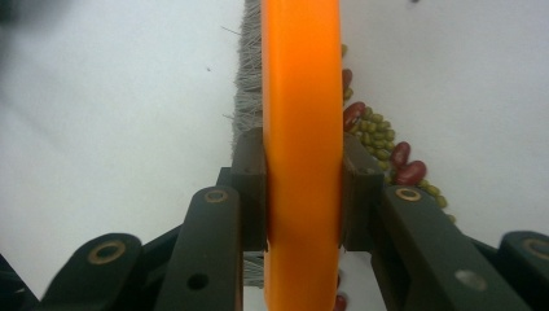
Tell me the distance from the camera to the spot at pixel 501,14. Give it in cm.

10.3 centimeters

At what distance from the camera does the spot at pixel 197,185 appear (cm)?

15.4 centimeters

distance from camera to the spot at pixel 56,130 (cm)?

20.2 centimeters

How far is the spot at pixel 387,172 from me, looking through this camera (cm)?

11.7 centimeters

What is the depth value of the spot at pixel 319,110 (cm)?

7.1 centimeters

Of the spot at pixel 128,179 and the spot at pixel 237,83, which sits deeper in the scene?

The spot at pixel 128,179

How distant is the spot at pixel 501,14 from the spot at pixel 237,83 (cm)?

11.1 centimeters

